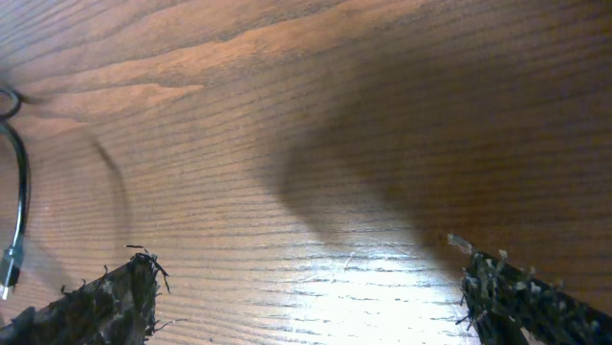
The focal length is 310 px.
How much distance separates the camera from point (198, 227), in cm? Close to 16.1 centimetres.
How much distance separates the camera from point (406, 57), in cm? Close to 11.5 centimetres.
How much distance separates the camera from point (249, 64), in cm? Close to 14.6 centimetres.
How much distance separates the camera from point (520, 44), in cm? Close to 10.0 centimetres.
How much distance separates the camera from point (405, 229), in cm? Close to 11.6 centimetres.
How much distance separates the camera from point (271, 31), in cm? Close to 14.1 centimetres.
